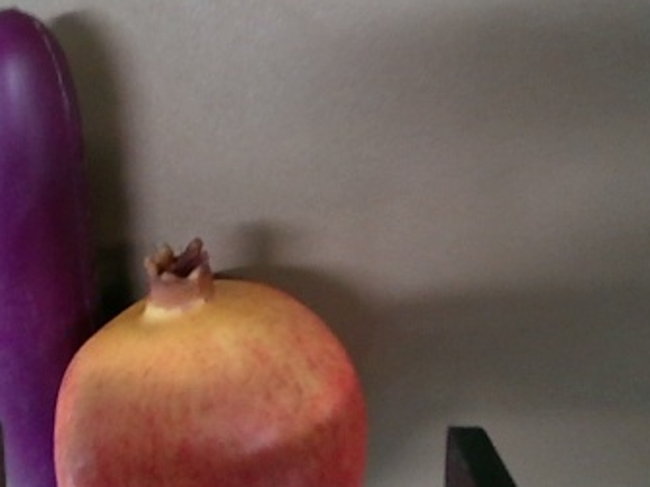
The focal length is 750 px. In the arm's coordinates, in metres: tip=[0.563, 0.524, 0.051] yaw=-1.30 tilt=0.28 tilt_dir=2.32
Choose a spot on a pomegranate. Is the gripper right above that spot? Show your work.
Pomegranate: pixel (212, 410)
Where the gripper would land: (231, 443)
Error right in the image ≈ -0.002 m
Error up in the image ≈ 0.012 m
Image right, in the arm's axes = (cos(yaw), sin(yaw)) = (cos(-1.30), sin(-1.30)) = (0.267, -0.964)
Image up, in the arm's axes = (-sin(yaw), cos(yaw)) = (0.964, 0.267)
Move = error right × image right + error up × image up = -0.002 × (0.267, -0.964) + 0.012 × (0.964, 0.267) = (0.011, 0.005) m
Goal = tip + move = (0.563, 0.524) + (0.011, 0.005) = (0.574, 0.529) m
Length of the move = √(0.011² + 0.005²) = 0.012 m
Lined up (within 0.02 m)? 0.012 < 0.02, so yes
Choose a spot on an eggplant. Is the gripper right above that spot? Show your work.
Eggplant: pixel (14, 253)
Where the gripper would land: (231, 443)
Error right in the image ≈ -0.062 m
Error up in the image ≈ 0.033 m
Image right, in the arm's axes = (cos(yaw), sin(yaw)) = (cos(-1.30), sin(-1.30)) = (0.267, -0.964)
Image up, in the arm's axes = (-sin(yaw), cos(yaw)) = (0.964, 0.267)
Move = error right × image right + error up × image up = -0.062 × (0.267, -0.964) + 0.033 × (0.964, 0.267) = (0.015, 0.069) m
Goal = tip + move = (0.563, 0.524) + (0.015, 0.069) = (0.578, 0.593) m
Length of the move = √(0.015² + 0.069²) = 0.071 m
Lined up (within 0.02 m)? 0.071 ≥ 0.02, so no
